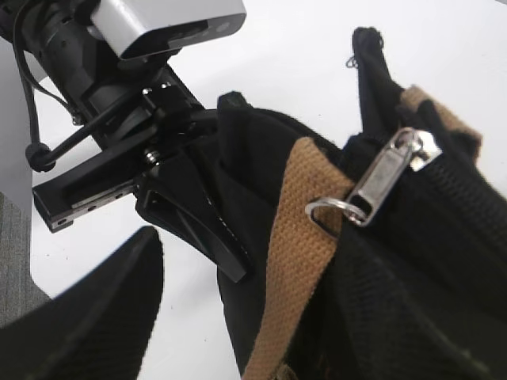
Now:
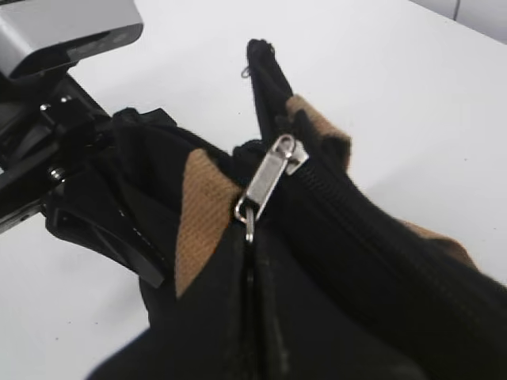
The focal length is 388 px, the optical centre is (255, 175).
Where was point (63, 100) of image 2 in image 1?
[163, 86]
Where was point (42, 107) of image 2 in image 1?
[144, 91]
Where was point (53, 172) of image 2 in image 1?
[149, 155]
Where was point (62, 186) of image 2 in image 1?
[156, 168]
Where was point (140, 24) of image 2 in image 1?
[243, 15]
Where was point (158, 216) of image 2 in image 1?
[248, 206]
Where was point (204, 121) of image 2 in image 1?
hidden
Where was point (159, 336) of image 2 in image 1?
on the gripper
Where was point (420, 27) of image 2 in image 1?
out of view
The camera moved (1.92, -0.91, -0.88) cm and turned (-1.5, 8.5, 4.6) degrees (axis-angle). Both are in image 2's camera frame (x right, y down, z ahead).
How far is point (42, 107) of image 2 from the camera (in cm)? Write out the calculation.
In image 1: (144, 91)
Lens distortion: small
Corrected for the turn = (144, 91) rotated by (1.5, -8.5, -4.6) degrees = (70, 87)
Disparity in x = 70 - 42 = 28 px
Pixels from centre = 70 - 255 = -185 px
Depth = (focal length * move right - pixels from centre * move ahead) / disparity = (388 * 1.92 - (-185) * (-0.88)) / 28 = (744.96 - 162.8) / 28 = 582.16 / 28 = 20.8 cm
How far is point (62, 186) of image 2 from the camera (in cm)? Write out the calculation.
In image 1: (156, 168)
Lens distortion: small
Corrected for the turn = (156, 168) rotated by (1.5, -8.5, -4.6) degrees = (91, 168)
Disparity in x = 91 - 62 = 29 px
Pixels from centre = 91 - 255 = -164 px
Depth = (focal length * move right - pixels from centre * move ahead) / disparity = (388 * 1.92 - (-164) * (-0.88)) / 29 = (744.96 - 144.32) / 29 = 600.64 / 29 = 20.7 cm
